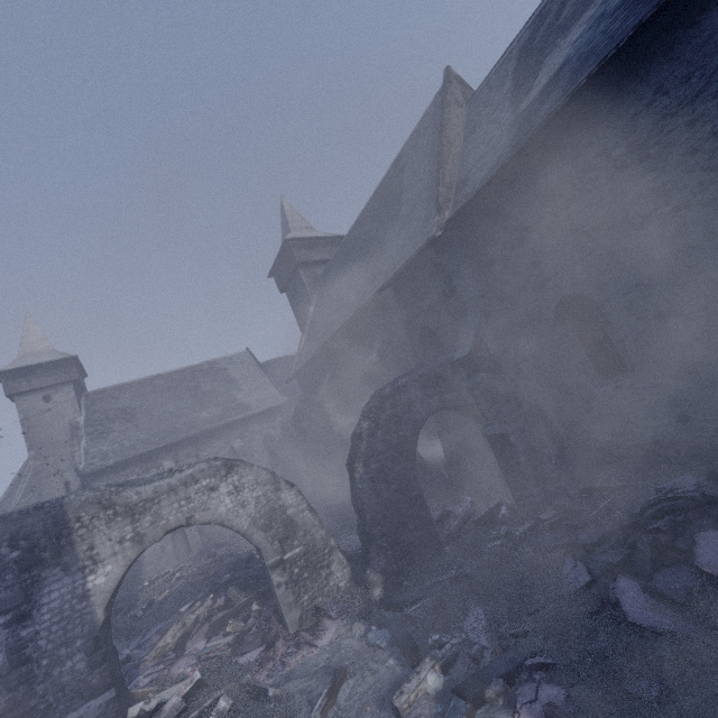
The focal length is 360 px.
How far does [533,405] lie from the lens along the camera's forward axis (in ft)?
28.3

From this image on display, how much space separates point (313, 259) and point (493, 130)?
14.9 m

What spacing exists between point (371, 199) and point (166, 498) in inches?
603

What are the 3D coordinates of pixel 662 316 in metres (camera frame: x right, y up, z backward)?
(5.51, 0.76, -6.52)

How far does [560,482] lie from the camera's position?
8.13 meters

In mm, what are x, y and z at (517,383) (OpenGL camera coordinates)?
(3824, -581, -8648)

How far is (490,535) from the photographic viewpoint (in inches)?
306

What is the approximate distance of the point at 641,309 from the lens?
6.75 m

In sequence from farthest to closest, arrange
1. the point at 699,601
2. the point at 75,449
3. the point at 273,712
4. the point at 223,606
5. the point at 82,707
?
the point at 75,449 → the point at 223,606 → the point at 82,707 → the point at 273,712 → the point at 699,601

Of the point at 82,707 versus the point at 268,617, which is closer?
the point at 82,707

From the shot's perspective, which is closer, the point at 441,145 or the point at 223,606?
the point at 223,606

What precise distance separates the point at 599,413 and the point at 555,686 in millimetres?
5610

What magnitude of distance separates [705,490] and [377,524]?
5458 mm

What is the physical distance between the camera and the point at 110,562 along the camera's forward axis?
6.60 meters

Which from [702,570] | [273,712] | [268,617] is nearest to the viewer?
[702,570]

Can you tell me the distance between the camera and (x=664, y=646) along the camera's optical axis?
3545mm

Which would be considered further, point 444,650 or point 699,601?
point 444,650

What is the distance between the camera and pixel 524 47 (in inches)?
379

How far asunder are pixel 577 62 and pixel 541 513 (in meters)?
8.77

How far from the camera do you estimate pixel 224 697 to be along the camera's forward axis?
218 inches

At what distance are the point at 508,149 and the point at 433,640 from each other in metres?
9.38

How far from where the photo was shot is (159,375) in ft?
93.9

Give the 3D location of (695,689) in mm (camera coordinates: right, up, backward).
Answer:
(2932, -2883, -3133)
